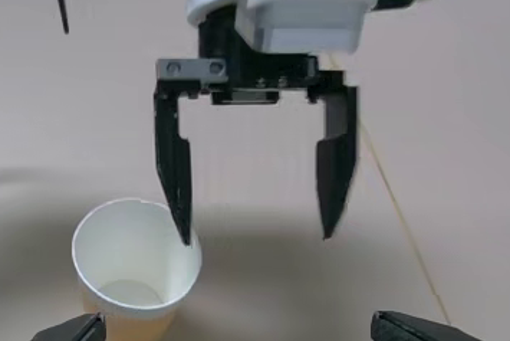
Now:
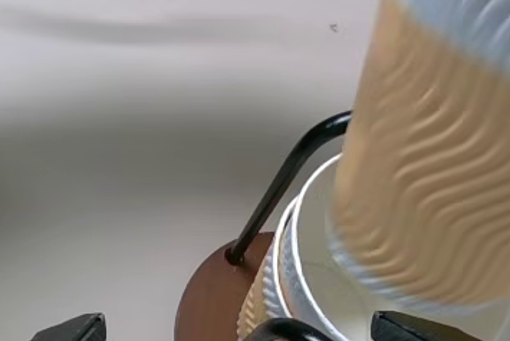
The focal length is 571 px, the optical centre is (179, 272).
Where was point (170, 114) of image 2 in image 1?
out of view
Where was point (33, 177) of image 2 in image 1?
out of view
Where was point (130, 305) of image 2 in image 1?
out of view
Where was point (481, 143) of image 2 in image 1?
moved
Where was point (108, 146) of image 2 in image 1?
out of view
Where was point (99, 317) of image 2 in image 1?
on the gripper
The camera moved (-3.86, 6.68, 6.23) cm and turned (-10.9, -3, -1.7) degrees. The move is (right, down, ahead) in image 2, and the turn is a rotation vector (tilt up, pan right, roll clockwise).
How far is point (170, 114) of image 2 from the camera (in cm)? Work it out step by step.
Same point in image 1: out of view, so can't triangulate
Estimated depth ≈ 31.8 cm
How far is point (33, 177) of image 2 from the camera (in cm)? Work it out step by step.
Same point in image 1: out of view, so can't triangulate
Estimated depth ≈ 29.4 cm
